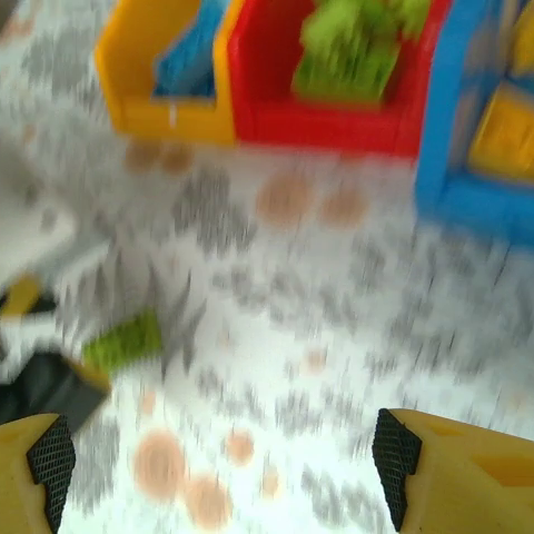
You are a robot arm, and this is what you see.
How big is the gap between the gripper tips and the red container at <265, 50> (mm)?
260
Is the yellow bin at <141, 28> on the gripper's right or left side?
left
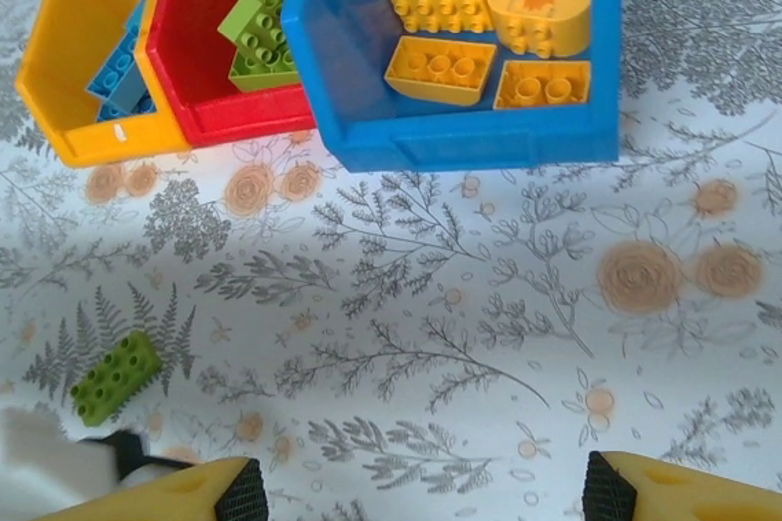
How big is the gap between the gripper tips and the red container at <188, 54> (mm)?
359
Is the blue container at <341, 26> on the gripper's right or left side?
left
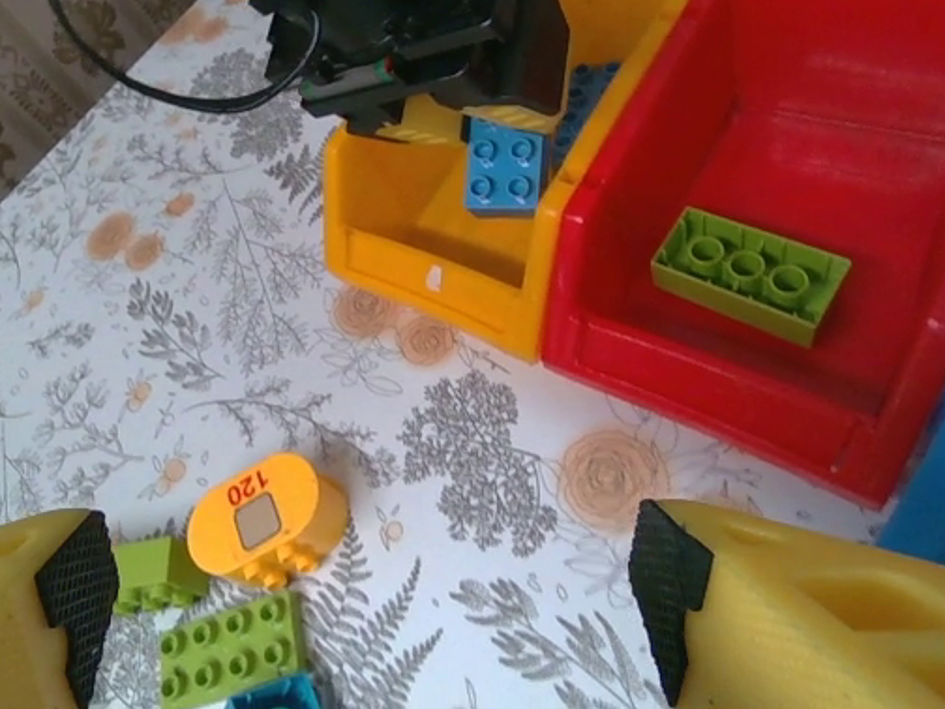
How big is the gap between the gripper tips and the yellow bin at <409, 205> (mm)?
295
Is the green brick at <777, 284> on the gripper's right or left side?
right
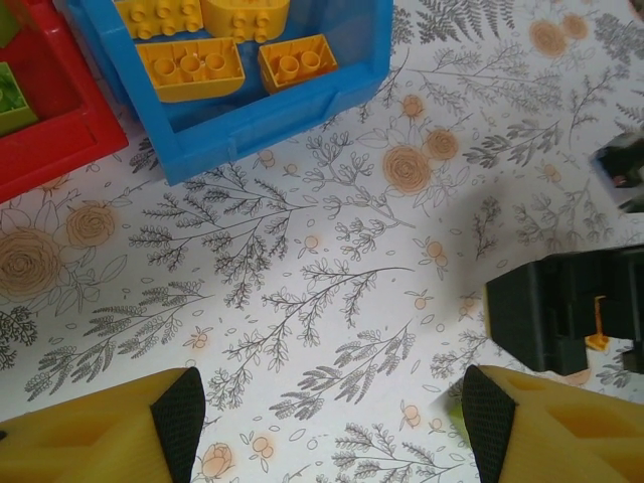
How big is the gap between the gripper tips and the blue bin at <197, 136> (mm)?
163
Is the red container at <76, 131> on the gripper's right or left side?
left
